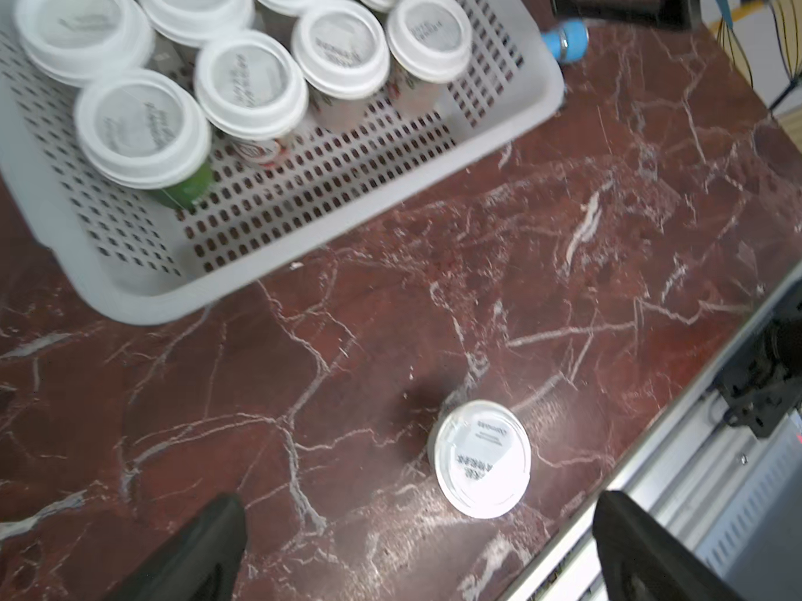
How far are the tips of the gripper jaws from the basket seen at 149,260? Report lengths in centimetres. It measures 24.8 centimetres.
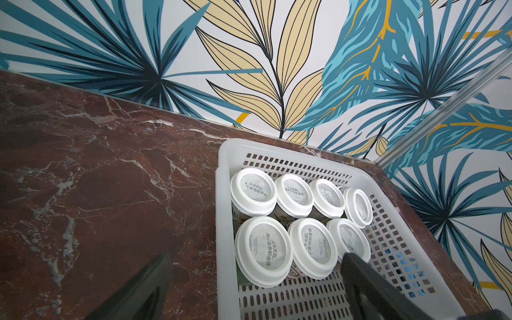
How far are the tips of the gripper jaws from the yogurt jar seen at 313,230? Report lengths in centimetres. It measures 18.7 centimetres.
